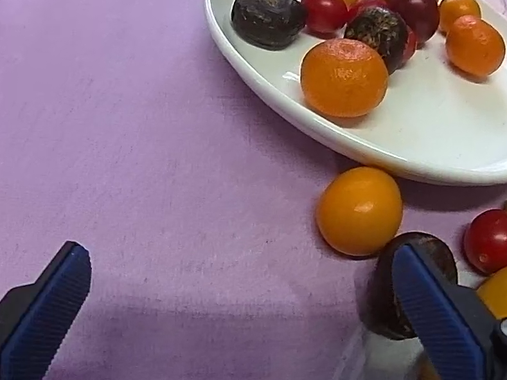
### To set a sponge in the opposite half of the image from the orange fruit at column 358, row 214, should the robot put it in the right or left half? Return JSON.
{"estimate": "left"}

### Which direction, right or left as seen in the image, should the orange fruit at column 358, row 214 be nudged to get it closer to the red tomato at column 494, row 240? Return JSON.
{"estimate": "right"}

